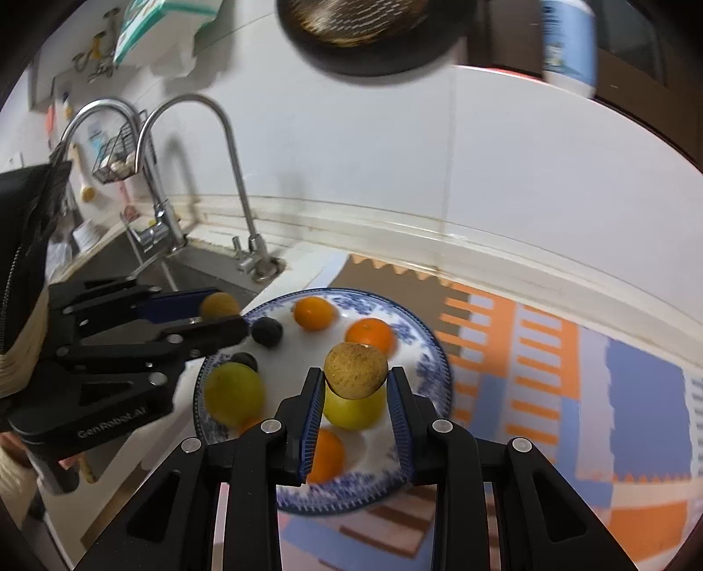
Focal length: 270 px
pixel (x=375, y=117) observed depth:
24.7 cm.
pixel (x=239, y=269) camera distance:
32.3 cm.
depth of pixel (x=447, y=426):
7.1 cm.
pixel (x=273, y=139) camera range:
31.8 cm.
Distance (pixel (x=273, y=139), pixel (x=447, y=426)):
38.9 cm.
farther item, pixel (x=188, y=395) vs pixel (x=352, y=453):
Pixel (x=188, y=395).
pixel (x=243, y=287) distance from viewpoint:
34.9 cm.
estimated 3D distance, pixel (x=243, y=287) to pixel (x=352, y=453):
26.8 cm.
